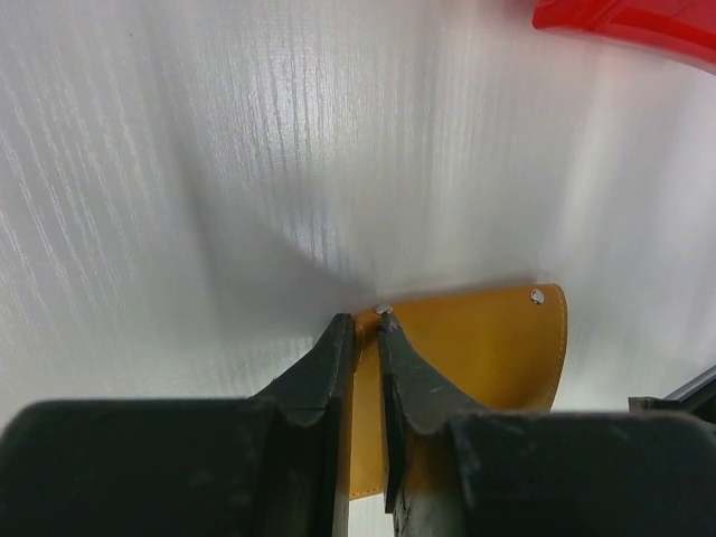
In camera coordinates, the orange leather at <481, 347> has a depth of 6.7 inches.
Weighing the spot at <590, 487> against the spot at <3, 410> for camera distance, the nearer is the spot at <590, 487>.
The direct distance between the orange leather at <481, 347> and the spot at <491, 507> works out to 5.7 inches.
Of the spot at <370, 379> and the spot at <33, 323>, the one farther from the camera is the spot at <370, 379>.
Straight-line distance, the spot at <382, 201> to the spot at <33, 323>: 3.8 inches.
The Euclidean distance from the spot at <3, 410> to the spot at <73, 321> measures 1.1 inches.
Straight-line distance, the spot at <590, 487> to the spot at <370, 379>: 4.8 inches.
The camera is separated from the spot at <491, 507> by 1.2 inches.
